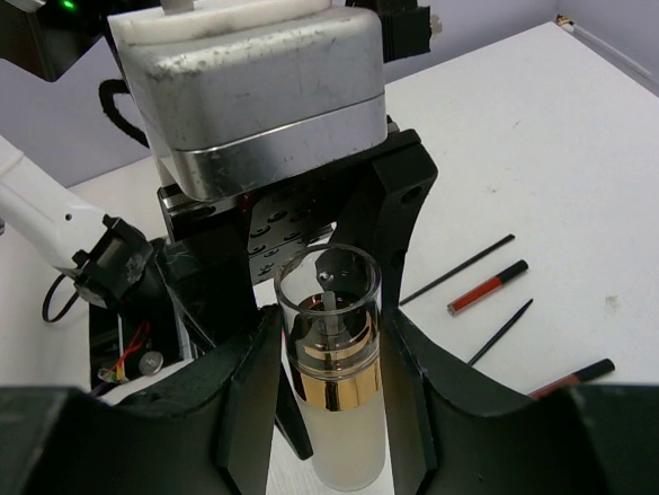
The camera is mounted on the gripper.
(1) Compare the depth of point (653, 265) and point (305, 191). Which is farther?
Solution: Point (653, 265) is further.
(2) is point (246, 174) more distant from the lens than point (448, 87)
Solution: No.
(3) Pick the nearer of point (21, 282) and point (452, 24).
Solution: Going with point (21, 282).
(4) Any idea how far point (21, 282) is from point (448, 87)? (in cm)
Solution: Roughly 71 centimeters.
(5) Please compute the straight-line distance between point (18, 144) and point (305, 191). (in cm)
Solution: Around 70 centimeters.
